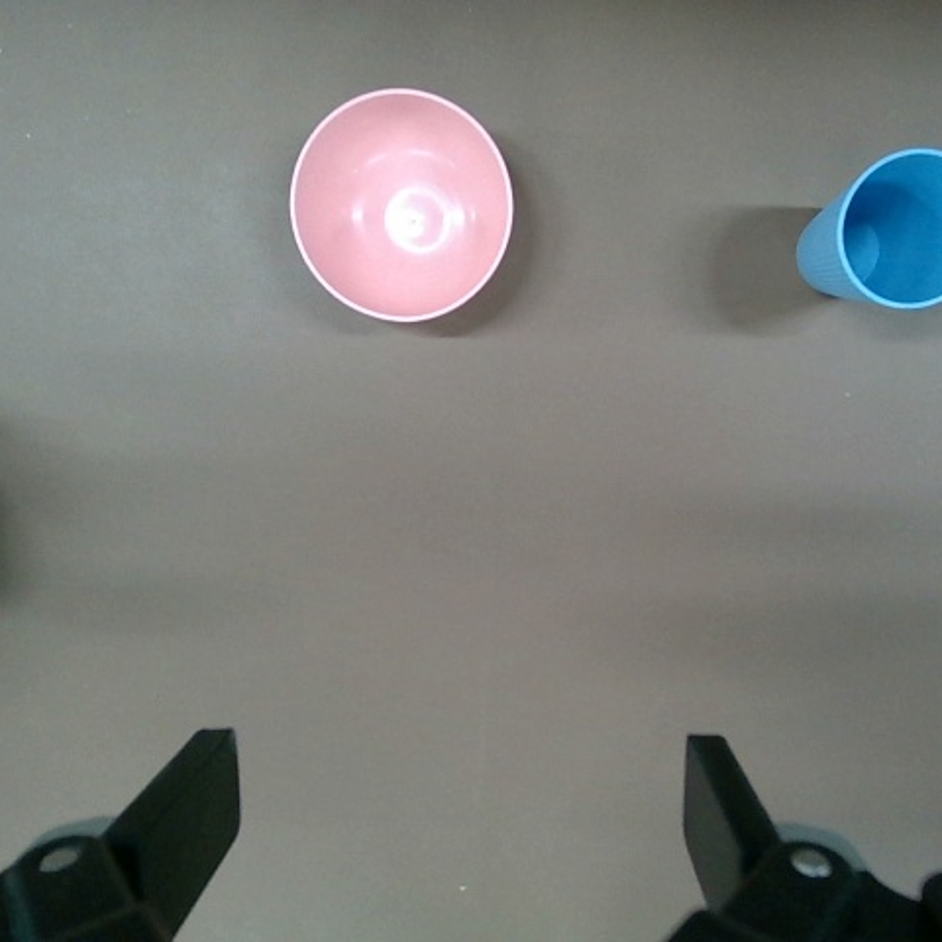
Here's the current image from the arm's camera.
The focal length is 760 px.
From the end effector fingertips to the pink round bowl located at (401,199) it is 41.3 centimeters.
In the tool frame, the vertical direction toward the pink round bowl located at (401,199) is up.
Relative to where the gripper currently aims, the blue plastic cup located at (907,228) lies 25.5 centimeters right and 17.6 centimeters up.
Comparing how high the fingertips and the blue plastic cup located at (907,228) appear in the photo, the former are lower.
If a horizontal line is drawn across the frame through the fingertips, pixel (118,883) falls below it.
